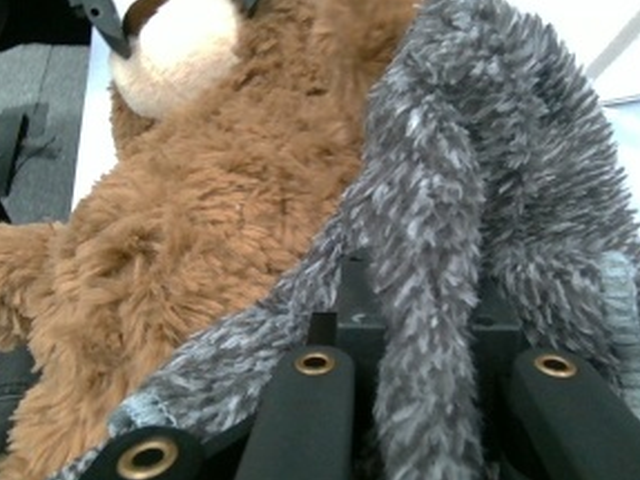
Q: Depth of point (600, 275) from the viewer?
A: I'd estimate 8.9 cm.
Q: please estimate depth for the bear near (208, 206)
A: About 15.6 cm.
Q: What's the camera's distance to the cloth near (489, 150)?
A: Its depth is about 9.4 cm.
Q: depth of point (491, 244)
A: Depth: 9.7 cm.
Q: camera to point (197, 380) distance pls
A: Roughly 8.6 cm.
Q: What is the distance between the camera and point (371, 402)?
A: Close to 7.6 cm.
